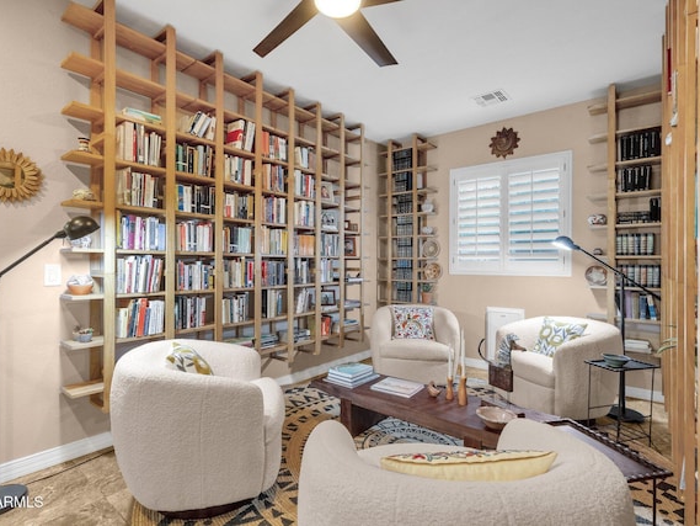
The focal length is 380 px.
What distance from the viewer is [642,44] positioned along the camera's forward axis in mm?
2927

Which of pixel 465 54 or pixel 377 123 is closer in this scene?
pixel 465 54

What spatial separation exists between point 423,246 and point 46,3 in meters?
4.14

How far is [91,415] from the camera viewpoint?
256 centimetres

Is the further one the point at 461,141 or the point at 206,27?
the point at 461,141

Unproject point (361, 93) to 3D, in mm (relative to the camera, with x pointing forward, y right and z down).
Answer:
(3764, 109, -1677)

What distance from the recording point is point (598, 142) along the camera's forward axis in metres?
3.81

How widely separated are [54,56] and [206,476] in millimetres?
2673

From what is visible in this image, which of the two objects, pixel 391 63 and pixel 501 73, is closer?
pixel 391 63

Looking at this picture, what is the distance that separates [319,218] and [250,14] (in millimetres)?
1911

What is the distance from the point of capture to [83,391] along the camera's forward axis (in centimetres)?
233

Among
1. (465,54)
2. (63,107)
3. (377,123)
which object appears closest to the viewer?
(63,107)

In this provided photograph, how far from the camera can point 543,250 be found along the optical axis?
4.12 meters

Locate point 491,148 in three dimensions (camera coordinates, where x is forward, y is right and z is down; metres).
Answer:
(4.47, 1.66, -1.34)

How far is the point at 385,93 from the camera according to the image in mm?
3749

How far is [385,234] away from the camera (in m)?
5.28

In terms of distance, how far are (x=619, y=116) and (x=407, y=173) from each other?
7.39 ft

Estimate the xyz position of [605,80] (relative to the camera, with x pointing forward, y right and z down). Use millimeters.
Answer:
(3482, 2329, -1658)

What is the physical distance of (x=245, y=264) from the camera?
10.9ft

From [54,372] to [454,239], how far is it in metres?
4.06

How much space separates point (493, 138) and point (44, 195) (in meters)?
4.27

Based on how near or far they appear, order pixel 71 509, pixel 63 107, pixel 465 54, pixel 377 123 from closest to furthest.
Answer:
1. pixel 71 509
2. pixel 63 107
3. pixel 465 54
4. pixel 377 123

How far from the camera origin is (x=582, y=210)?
389 cm
